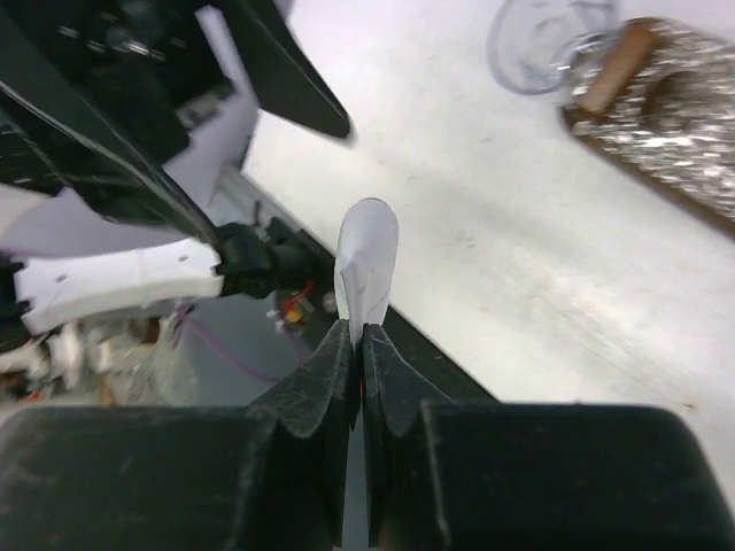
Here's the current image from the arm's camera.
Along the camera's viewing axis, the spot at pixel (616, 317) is 37.6 cm out.
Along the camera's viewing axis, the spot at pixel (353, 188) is 58.9 cm out.
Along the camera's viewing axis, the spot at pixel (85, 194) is 19.6 cm out.
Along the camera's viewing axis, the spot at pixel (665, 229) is 35.1 cm out.
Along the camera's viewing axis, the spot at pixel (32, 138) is 17.4 cm out.
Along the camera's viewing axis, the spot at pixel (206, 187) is 81.7 cm out.
